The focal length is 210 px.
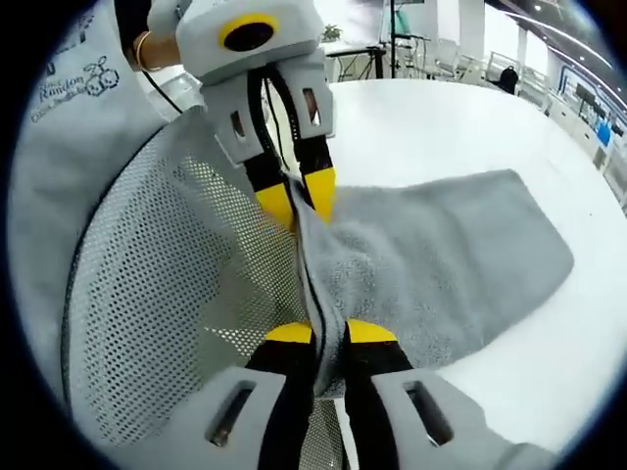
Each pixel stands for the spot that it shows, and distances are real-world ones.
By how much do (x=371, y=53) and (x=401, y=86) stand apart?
22.5 centimetres

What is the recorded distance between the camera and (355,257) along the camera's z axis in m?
0.137

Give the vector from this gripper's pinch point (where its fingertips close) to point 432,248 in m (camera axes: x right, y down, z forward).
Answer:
(0.076, -0.039, 0.024)

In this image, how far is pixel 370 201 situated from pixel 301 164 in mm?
73

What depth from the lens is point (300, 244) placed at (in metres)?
0.132

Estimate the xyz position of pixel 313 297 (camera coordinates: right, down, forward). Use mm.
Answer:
(-7, 38, 110)

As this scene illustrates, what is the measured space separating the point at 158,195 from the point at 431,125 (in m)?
0.436

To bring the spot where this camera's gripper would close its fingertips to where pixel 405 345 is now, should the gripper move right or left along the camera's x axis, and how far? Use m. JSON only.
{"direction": "right", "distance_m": 0.040}

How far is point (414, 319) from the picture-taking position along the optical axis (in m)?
0.119

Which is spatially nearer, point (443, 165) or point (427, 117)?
point (443, 165)

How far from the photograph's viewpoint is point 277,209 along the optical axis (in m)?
0.139

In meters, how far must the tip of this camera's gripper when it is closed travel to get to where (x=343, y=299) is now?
0.016

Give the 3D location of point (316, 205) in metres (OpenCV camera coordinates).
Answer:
(-0.006, -0.016, 0.143)

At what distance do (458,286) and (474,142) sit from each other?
316 mm

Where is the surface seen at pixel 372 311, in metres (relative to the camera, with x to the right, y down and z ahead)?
(0.030, 0.053, 0.120)

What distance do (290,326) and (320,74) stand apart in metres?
0.150

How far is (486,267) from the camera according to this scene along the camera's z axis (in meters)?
0.140

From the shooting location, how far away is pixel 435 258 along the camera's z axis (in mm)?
147

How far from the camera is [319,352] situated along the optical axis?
0.288 feet

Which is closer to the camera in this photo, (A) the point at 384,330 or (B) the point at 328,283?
(A) the point at 384,330

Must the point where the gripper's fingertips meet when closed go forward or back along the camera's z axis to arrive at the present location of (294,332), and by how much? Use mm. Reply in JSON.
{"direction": "back", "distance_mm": 37}

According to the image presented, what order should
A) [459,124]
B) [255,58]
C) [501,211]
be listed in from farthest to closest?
[459,124], [501,211], [255,58]

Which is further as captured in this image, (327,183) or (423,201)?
(423,201)

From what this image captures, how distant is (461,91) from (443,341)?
77.6 centimetres

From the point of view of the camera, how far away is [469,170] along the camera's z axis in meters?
0.247

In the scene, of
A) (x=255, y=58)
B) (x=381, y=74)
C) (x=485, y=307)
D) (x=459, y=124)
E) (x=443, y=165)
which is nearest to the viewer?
(x=255, y=58)

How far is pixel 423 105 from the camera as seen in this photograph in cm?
39.8
